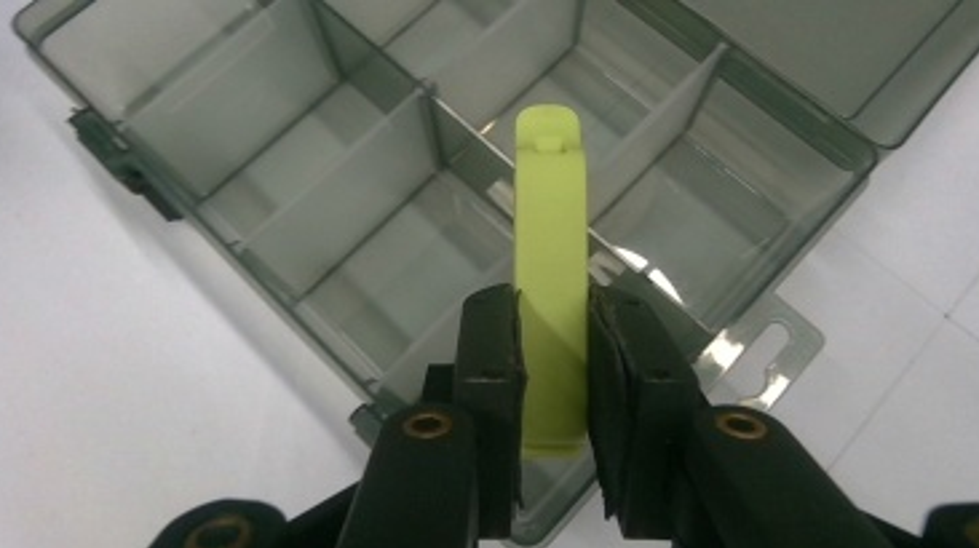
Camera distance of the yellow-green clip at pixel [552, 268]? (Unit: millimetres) approximately 103mm
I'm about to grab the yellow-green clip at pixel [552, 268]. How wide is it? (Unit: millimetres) approximately 13mm
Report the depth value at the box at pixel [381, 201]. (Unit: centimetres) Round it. approximately 17cm
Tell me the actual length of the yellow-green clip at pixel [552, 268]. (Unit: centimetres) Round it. approximately 7cm
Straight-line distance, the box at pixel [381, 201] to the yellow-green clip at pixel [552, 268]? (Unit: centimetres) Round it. approximately 9cm
